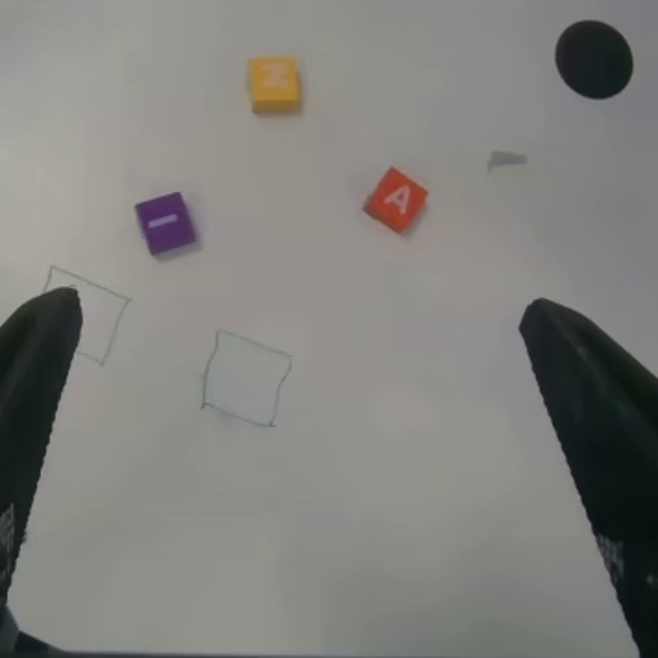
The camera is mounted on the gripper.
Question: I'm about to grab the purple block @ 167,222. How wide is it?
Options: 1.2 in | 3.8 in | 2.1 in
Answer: 1.2 in

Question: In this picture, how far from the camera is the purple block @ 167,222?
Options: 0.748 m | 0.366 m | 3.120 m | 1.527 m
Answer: 0.366 m

